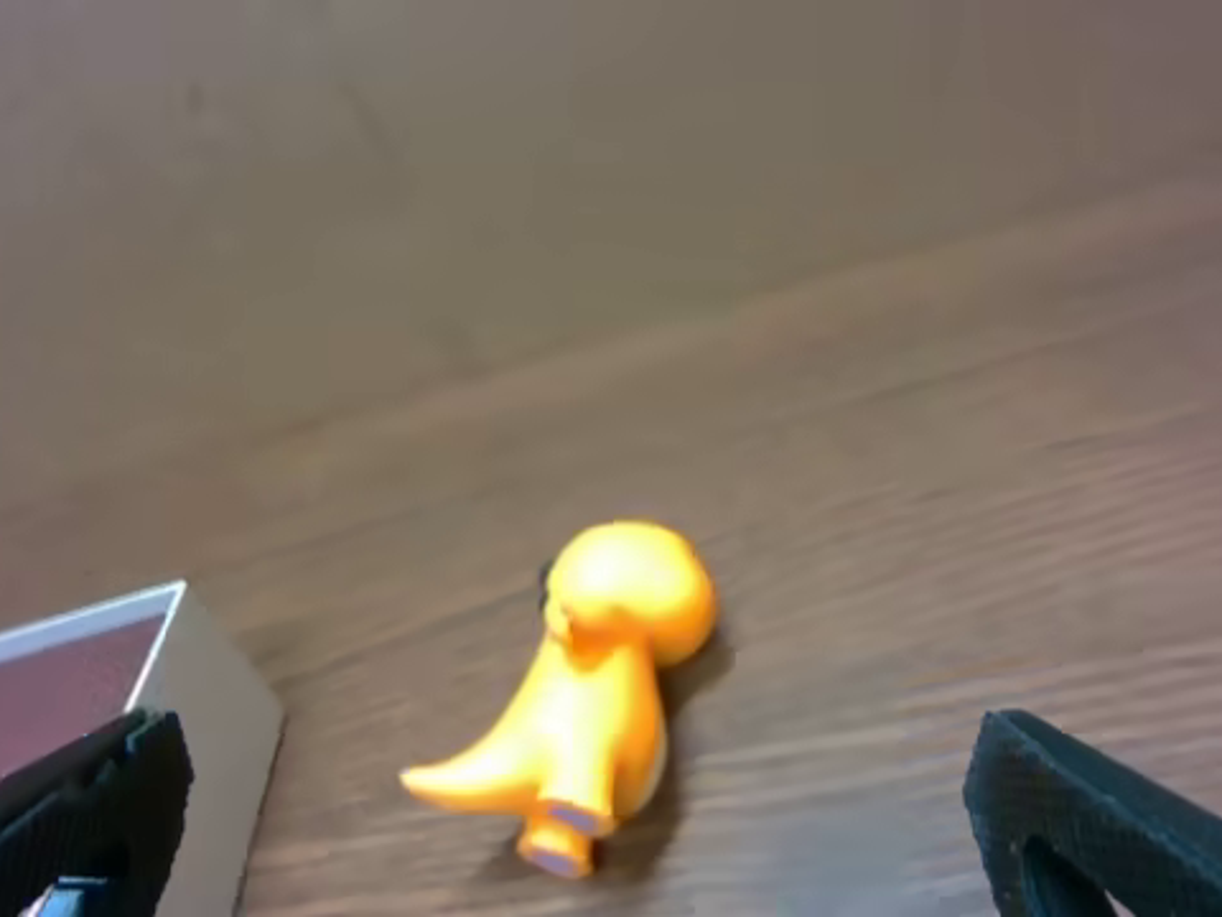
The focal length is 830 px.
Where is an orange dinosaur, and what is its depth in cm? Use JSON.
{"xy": [579, 701], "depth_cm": 27.6}
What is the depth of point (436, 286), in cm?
60.7
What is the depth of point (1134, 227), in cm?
51.5
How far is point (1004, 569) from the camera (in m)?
0.34
